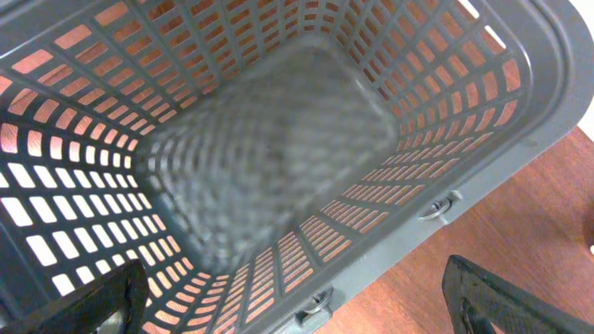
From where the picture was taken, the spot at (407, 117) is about 42.7 centimeters away.
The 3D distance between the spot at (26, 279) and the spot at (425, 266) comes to 47.1 centimeters.
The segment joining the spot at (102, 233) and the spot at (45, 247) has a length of 6.5 centimeters.
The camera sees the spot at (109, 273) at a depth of 8.1 centimeters.
